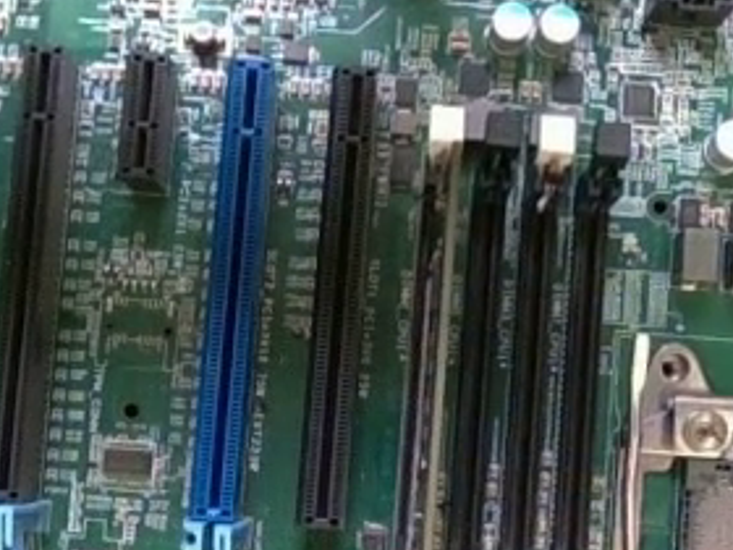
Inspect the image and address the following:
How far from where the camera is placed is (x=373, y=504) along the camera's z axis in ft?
0.657

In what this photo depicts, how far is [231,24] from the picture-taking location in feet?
0.717

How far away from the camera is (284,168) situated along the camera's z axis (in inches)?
8.39

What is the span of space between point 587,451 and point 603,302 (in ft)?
0.099

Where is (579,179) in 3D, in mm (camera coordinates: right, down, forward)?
(41, -18, 206)

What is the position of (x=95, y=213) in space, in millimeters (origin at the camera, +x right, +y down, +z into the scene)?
(-55, -12, 211)

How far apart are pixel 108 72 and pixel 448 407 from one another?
0.097 m

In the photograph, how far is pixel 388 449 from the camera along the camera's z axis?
0.663 feet

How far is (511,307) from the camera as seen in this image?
207 millimetres

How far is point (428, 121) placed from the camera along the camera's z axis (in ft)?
0.705

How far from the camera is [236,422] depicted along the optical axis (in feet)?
0.646

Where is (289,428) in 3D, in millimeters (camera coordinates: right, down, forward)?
(-15, 31, 203)

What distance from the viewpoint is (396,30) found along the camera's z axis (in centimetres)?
21.9

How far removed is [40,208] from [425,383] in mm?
83

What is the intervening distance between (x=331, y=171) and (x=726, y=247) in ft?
0.260

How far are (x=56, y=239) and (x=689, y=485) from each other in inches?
5.29

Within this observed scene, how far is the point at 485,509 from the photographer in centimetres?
19.8

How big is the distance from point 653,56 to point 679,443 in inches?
3.11
